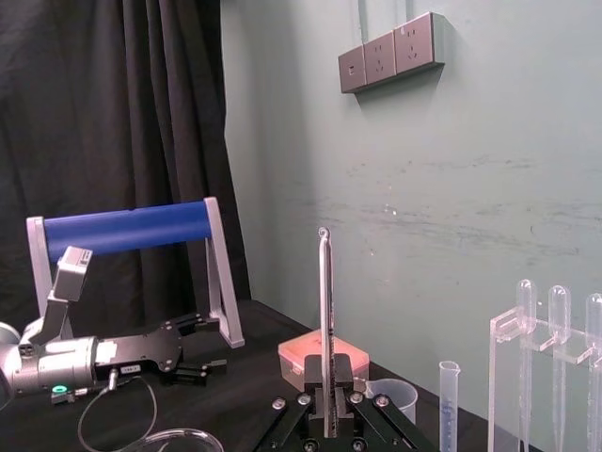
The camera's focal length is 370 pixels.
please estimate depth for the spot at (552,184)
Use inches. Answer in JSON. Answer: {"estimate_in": 22.7}
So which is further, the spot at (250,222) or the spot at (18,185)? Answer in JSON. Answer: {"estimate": "spot at (250,222)"}
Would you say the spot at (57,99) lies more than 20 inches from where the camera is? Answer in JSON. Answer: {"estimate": true}
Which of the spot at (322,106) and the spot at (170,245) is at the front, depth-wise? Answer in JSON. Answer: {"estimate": "spot at (322,106)"}
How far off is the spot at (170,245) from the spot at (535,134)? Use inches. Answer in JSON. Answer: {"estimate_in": 39.6}
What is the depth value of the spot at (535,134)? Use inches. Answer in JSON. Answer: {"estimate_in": 23.0}
